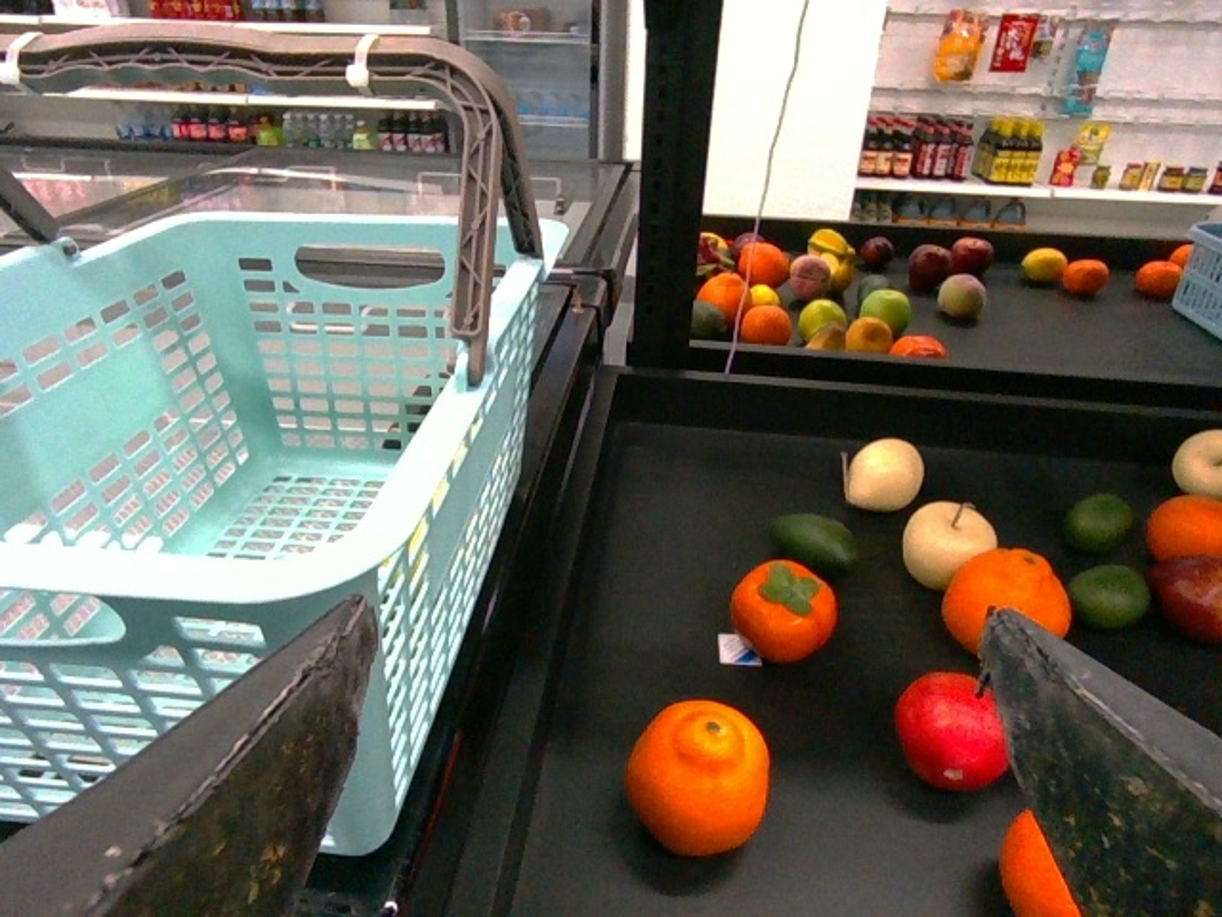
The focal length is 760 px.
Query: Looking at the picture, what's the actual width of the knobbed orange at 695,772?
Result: about 9.0 centimetres
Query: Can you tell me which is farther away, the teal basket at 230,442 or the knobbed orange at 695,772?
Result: the teal basket
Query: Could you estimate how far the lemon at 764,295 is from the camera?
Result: about 128.1 centimetres
